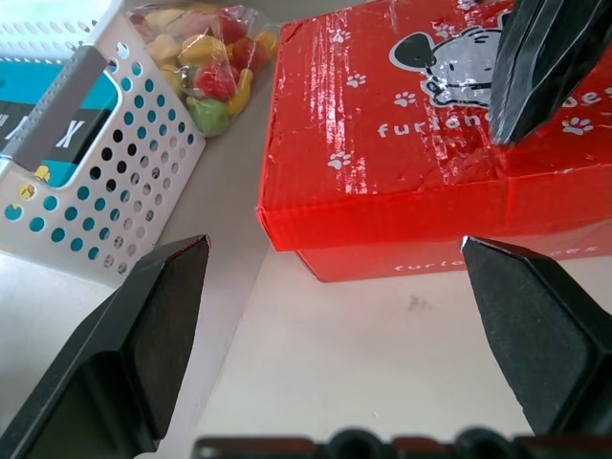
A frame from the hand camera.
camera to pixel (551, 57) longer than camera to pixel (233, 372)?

No.

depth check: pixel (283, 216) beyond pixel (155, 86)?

No.

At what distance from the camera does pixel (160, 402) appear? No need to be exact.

3 inches.

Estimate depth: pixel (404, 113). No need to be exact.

7 inches.

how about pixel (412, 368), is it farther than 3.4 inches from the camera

Yes.

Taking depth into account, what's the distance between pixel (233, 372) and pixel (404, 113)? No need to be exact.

7 inches.

